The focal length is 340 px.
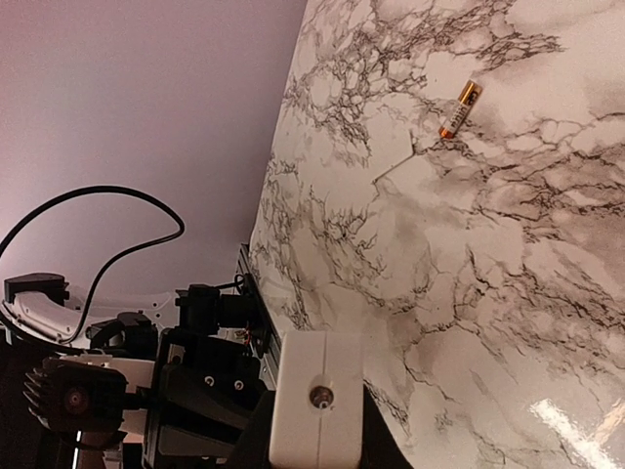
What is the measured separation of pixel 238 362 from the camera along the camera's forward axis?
20.8cm

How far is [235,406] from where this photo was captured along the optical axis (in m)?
0.151

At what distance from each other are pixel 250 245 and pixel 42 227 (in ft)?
1.622

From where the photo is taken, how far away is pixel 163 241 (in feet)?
2.372

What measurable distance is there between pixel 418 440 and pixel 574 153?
20.7 centimetres

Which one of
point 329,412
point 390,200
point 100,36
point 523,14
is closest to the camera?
point 329,412

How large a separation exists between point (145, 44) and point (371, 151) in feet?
1.813

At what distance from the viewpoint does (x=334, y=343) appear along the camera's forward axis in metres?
0.077

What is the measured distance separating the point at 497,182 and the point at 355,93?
0.718ft

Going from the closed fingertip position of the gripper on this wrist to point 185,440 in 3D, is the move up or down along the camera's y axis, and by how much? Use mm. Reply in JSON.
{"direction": "down", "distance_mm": 60}

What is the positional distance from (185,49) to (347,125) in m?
0.450

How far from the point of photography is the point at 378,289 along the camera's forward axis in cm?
27.5

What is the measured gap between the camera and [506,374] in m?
0.150

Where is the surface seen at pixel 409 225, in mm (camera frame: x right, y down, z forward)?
(79, -5, 247)

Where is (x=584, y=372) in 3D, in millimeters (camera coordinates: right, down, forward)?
(129, 65, 108)

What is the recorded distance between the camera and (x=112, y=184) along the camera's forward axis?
0.635m

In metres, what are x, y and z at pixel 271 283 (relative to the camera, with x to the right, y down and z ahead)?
(-0.054, 0.084, 0.546)

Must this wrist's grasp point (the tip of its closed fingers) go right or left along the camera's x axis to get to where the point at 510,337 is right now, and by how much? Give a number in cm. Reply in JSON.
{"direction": "right", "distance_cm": 10.9}

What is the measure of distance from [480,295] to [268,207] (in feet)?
1.559

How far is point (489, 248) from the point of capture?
17.6cm

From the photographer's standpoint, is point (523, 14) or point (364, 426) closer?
point (364, 426)

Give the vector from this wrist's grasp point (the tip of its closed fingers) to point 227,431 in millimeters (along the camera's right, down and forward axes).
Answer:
(-44, 55, 61)

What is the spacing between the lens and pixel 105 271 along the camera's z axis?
69.7 centimetres

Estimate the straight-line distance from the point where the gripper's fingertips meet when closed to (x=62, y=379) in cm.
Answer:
12.1

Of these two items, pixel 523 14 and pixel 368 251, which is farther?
pixel 368 251

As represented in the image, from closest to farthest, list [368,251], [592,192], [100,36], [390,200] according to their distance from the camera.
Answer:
[592,192], [390,200], [368,251], [100,36]
